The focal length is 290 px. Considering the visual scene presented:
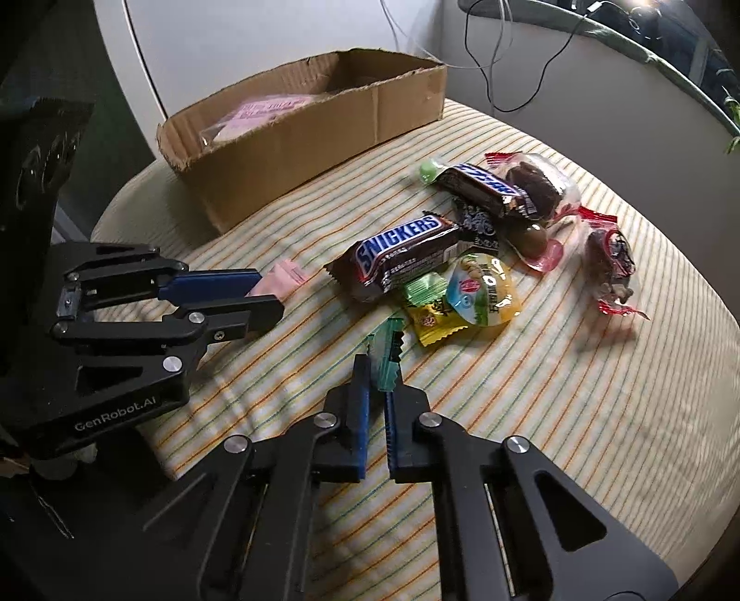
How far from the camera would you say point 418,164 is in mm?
214

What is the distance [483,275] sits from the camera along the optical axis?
13.8 centimetres

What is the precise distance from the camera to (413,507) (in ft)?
0.320

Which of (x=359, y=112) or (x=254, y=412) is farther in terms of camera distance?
(x=359, y=112)

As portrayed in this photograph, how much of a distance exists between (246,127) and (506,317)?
23.4 cm

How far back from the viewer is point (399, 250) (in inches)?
5.38

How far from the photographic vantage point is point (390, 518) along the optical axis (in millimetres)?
95

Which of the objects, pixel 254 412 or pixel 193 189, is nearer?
pixel 254 412

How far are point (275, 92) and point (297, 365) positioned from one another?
1.030ft

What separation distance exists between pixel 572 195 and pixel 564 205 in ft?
0.044

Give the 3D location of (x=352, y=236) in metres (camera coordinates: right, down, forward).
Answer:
(-0.012, -0.036, 0.177)

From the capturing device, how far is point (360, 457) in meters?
0.068

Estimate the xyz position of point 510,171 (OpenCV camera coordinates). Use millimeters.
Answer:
(102, -90, 179)

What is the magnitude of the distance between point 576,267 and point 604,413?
98 mm

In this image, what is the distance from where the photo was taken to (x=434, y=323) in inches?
5.34

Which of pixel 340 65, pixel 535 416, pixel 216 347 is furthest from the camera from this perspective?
pixel 340 65

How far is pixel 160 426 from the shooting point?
0.115 m

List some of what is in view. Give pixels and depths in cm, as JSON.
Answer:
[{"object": "small green crinkle-edged candy packet", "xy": [387, 352], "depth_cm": 9.6}, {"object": "yellow jelly cup", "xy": [484, 289], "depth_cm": 13.4}]
